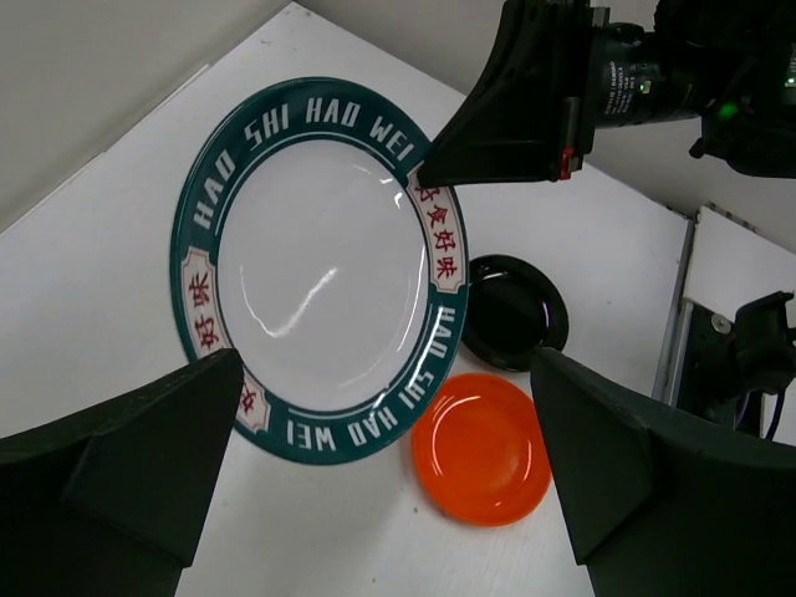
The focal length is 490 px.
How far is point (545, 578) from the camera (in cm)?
46.0
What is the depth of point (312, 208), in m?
0.26
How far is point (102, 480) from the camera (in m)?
0.08
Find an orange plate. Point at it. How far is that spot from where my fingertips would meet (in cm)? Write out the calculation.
Where the fingertips would meet: pixel (382, 358), depth ≈ 14.9 cm
Orange plate: pixel (481, 465), depth ≈ 48.8 cm
Ahead = object depth - fingertip depth = 48.8 - 14.9 = 33.9 cm
Right of the fingertips ≈ 8.7 cm
Down from the fingertips ≈ 14.5 cm
Straight-line distance = √(ahead² + right² + down²) = √(33.9² + 8.7² + 14.5²) = 37.9 cm
